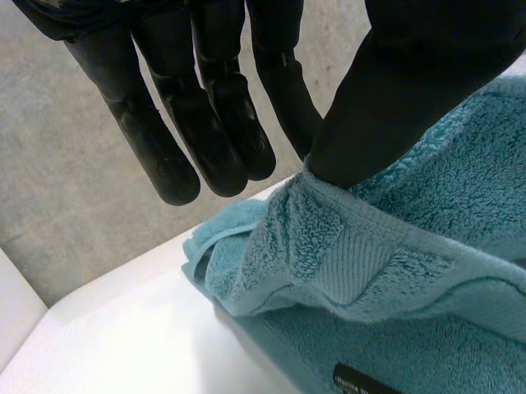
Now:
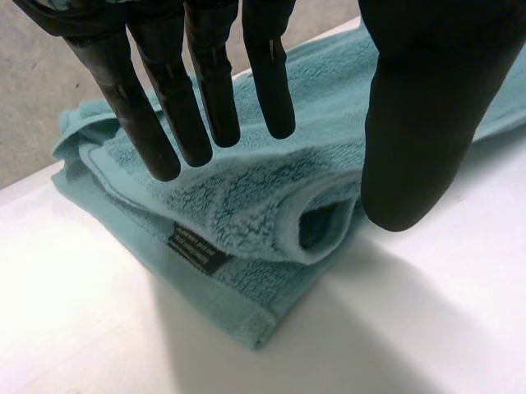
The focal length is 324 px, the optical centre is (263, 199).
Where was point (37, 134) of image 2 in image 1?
[157, 214]
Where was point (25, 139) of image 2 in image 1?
[148, 219]
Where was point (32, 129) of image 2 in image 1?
[154, 210]
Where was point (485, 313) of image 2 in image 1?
out of view
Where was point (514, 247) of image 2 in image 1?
out of view
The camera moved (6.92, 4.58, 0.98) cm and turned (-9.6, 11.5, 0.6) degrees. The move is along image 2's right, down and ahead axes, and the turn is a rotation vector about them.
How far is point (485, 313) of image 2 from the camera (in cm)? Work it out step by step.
In image 1: out of view, so can't triangulate
Estimated depth: about 15.6 cm
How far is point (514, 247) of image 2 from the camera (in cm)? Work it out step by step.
In image 1: out of view, so can't triangulate
Estimated depth: about 17.9 cm
